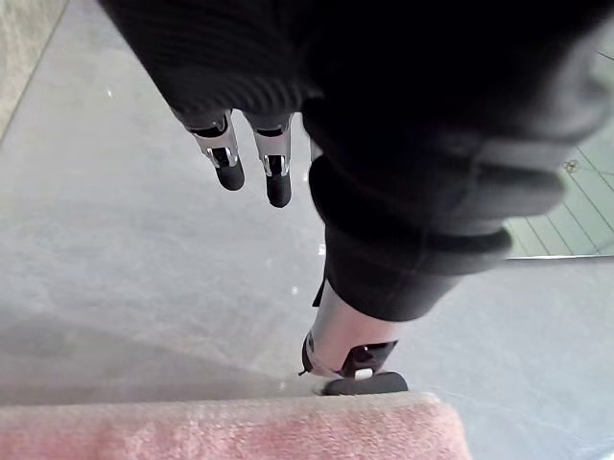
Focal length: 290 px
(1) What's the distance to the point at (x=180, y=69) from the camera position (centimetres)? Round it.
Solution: 6 cm.
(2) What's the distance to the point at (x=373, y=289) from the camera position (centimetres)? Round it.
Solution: 6 cm.
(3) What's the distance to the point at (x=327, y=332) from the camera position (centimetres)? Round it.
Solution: 9 cm.
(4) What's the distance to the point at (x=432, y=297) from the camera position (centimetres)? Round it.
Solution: 7 cm.
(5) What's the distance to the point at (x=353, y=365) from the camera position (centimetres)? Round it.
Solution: 9 cm.
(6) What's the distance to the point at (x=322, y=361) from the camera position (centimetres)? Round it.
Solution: 10 cm.
